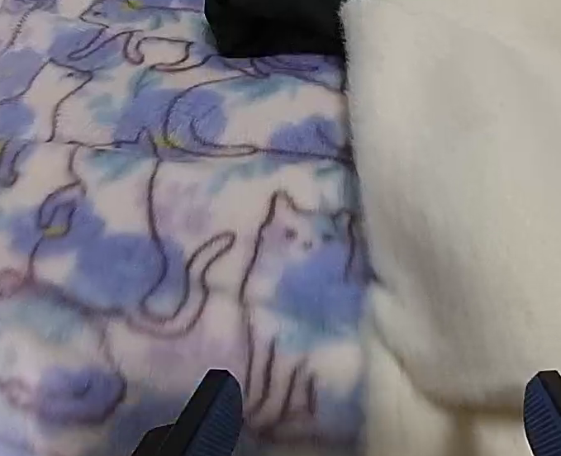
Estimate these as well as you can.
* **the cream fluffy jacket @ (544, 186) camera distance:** 18.7cm.
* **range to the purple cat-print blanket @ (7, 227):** 21.1cm.
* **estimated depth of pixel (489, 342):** 15.9cm.
